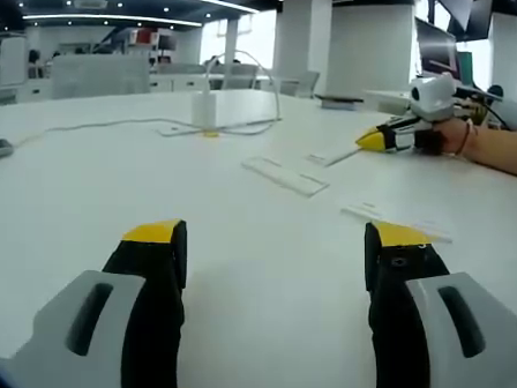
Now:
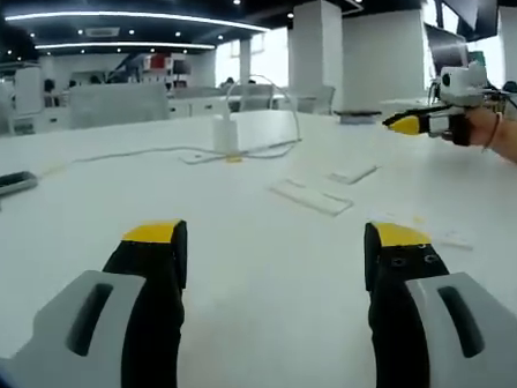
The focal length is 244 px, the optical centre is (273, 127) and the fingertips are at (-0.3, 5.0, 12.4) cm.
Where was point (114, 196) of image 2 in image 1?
[89, 167]
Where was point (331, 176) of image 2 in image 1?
[309, 157]
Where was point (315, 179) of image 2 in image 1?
[293, 160]
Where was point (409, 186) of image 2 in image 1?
[387, 174]
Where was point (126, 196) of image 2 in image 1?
[100, 167]
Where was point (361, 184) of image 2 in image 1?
[339, 166]
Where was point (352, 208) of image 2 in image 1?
[327, 189]
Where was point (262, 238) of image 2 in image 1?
[235, 215]
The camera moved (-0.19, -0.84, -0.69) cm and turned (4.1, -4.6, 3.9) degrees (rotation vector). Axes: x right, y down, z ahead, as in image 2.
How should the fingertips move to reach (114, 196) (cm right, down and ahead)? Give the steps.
Same point in image 1: (89, 167)
Lens distortion: too large to triangulate
Estimated depth ≈ 26.7 cm
Right of the camera ≈ -21.3 cm
Down from the camera ≈ 9.3 cm
Offset = (right, down, depth) - fingertips = (-21.3, 9.3, 26.7) - (-0.3, 5.0, 12.4) = (-21.0, 4.3, 14.3) cm
Is that point where the fingertips would close? no
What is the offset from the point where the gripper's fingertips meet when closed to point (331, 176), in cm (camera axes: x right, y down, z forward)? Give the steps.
Same point in image 1: (309, 157)
Lens distortion: small
Without the rotation = (309, 157) rotated by (-4.1, 4.6, -3.9) degrees = (332, 172)
Shift in y = 172 - 176 = -4 px, too small to triangulate
Estimated depth ≈ 34.8 cm
Right of the camera ≈ 8.6 cm
Down from the camera ≈ 7.2 cm
Offset = (right, down, depth) - fingertips = (8.6, 7.2, 34.8) - (-0.3, 5.0, 12.4) = (8.9, 2.2, 22.4) cm
Is that point where the fingertips would close? no
